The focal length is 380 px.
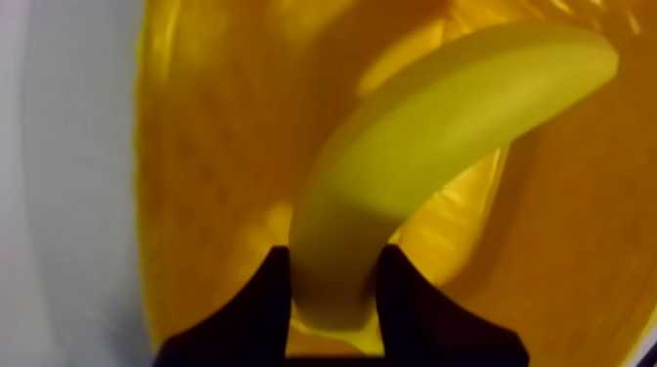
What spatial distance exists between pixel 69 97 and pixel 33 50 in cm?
6.9

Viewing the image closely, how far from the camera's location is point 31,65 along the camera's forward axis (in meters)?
0.239

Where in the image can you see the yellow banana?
(441, 127)

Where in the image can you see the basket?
[215, 146]

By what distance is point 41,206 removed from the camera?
0.892ft

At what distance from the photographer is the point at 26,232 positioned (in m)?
0.284

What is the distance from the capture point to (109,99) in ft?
0.758

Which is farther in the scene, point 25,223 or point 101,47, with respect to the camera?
point 25,223

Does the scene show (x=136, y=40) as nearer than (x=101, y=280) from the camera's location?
Yes

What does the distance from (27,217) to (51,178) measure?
66 mm

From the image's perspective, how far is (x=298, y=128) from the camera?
20.7 cm

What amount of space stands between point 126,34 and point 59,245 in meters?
0.202

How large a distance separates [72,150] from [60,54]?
3.15 inches

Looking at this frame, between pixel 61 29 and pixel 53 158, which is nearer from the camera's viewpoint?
pixel 61 29

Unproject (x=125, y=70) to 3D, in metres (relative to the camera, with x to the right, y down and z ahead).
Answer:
(-0.138, -0.079, 0.223)

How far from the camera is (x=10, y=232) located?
29.5 centimetres

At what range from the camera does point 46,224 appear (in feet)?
0.906

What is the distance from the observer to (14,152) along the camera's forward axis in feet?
0.872

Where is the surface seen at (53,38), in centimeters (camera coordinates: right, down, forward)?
(-22.3, -12.0, 22.9)
